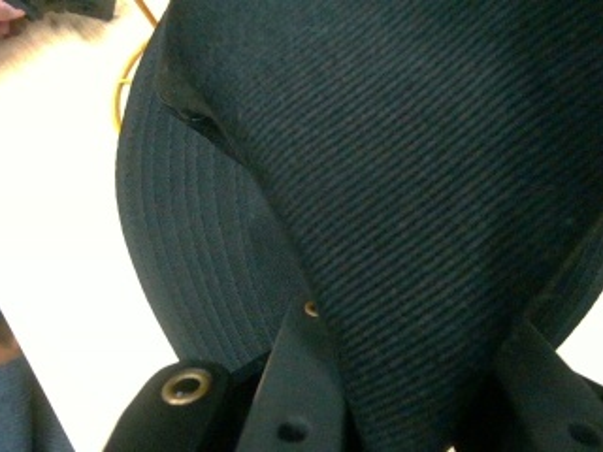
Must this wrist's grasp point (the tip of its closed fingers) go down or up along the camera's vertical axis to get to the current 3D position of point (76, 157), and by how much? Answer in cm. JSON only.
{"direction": "up", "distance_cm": 6.8}

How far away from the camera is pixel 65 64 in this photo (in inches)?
16.66

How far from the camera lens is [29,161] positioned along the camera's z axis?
395mm

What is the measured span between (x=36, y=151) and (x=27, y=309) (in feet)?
0.483

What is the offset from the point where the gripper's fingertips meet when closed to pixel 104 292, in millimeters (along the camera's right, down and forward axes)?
(-173, 46, 227)

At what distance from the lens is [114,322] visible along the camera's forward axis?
32.9cm

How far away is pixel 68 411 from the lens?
0.312 metres

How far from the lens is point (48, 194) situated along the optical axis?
379mm

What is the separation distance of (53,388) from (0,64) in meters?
0.328

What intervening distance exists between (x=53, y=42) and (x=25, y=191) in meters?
0.163

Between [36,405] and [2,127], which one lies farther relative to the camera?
[2,127]

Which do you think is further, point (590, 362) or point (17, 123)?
point (17, 123)

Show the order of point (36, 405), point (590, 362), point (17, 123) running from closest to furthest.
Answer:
point (590, 362) → point (36, 405) → point (17, 123)

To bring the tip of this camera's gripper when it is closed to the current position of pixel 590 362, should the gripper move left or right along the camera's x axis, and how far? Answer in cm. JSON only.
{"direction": "right", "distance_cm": 17.8}

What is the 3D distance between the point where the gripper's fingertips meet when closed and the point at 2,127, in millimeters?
438

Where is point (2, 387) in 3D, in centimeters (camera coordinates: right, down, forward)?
(-21.6, 11.7, 31.8)

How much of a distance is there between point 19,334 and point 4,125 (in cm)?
20.5

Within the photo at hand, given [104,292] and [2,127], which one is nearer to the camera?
[104,292]

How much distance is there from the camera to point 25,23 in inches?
17.80

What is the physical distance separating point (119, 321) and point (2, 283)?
110 mm

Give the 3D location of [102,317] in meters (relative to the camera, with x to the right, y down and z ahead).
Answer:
(-0.153, 0.071, 0.332)

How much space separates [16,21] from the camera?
1.479 ft

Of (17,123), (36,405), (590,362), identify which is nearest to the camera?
(590,362)

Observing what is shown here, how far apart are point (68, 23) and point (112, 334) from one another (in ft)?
1.073

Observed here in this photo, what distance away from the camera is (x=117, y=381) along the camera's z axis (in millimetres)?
315

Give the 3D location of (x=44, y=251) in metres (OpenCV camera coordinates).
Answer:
(-0.213, 0.021, 0.360)

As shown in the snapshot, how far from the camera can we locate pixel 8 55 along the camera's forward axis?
440mm
